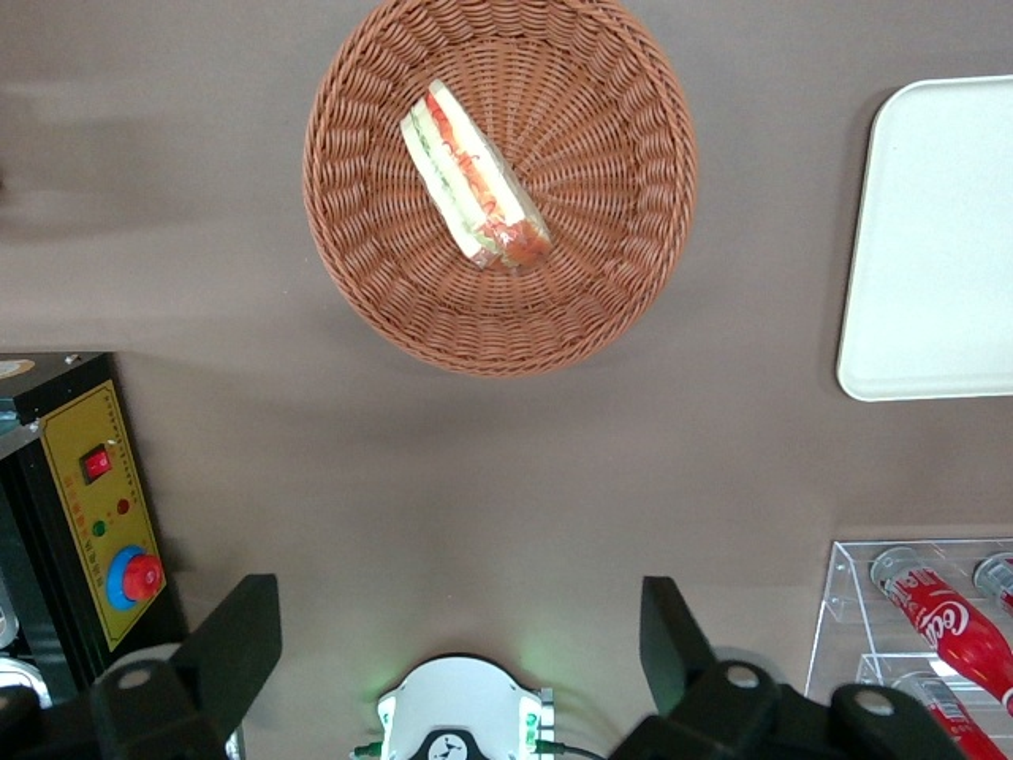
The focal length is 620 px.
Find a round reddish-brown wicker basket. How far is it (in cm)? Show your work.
Pixel: (608, 269)
Edges: (304, 188), (695, 188)
Span in the image = 695 - 304 = 391 px
Real span ≈ 29.0 cm
Depth = focal length * real span / span in the image = 620 * 29.0 / 391 = 46.0 cm
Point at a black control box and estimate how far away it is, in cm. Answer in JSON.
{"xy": [87, 493], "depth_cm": 52.6}
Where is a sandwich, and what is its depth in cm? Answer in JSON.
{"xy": [474, 176], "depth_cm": 40.5}
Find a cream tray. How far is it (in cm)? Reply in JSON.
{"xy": [936, 238], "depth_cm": 51.4}
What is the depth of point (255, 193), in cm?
51.1
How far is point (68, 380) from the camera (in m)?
0.509
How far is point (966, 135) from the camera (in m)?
0.484
